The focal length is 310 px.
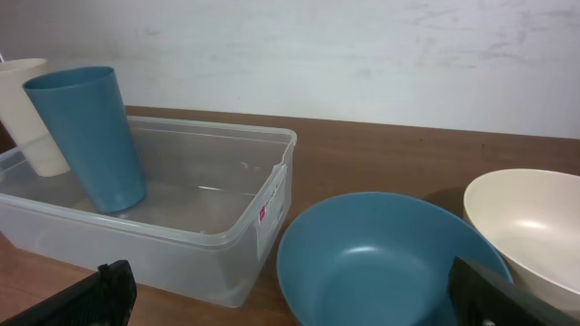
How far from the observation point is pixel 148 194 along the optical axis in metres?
0.432

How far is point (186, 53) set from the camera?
652 mm

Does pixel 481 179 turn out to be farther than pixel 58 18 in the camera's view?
No

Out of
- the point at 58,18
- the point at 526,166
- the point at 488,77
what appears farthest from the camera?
the point at 58,18

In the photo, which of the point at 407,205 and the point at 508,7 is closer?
the point at 407,205

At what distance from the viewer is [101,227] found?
0.244 meters

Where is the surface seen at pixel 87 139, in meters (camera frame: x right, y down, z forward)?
(-0.225, -0.026, 0.337)

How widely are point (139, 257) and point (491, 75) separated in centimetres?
57.2

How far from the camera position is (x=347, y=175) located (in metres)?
0.461

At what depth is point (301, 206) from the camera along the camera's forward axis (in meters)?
0.404

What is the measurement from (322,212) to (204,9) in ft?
1.632

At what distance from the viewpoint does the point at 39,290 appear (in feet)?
0.988

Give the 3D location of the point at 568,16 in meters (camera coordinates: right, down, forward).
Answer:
(0.399, -0.210, 0.451)

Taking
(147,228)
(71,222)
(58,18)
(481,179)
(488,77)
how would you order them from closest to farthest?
(147,228)
(71,222)
(481,179)
(488,77)
(58,18)

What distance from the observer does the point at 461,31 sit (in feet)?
1.622

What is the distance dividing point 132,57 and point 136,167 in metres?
0.422

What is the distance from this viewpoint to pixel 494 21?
0.476m

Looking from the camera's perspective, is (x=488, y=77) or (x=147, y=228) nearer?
(x=147, y=228)

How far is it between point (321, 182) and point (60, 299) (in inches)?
15.53

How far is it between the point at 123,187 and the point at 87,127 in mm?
90

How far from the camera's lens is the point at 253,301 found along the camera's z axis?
11.09 inches

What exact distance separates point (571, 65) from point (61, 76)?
2.296 ft

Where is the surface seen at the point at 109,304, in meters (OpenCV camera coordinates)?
(-0.048, 0.038, 0.081)
